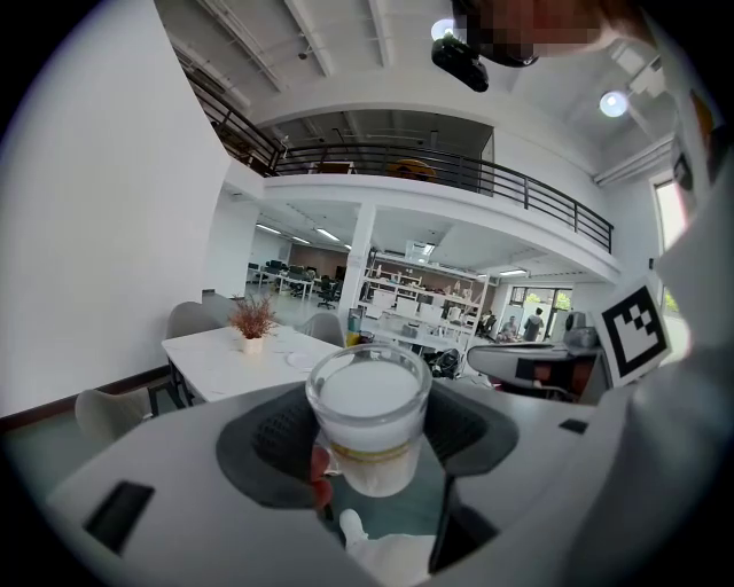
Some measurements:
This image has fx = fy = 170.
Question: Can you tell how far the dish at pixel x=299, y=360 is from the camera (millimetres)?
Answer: ~757 millimetres

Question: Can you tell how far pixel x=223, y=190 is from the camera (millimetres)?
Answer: ~3147 millimetres

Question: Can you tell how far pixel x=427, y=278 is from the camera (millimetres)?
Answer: ~6324 millimetres

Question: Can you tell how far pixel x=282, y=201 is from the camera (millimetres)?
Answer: ~3224 millimetres

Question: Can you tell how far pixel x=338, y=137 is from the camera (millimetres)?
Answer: ~4721 millimetres

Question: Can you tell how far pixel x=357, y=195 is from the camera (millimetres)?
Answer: ~2674 millimetres

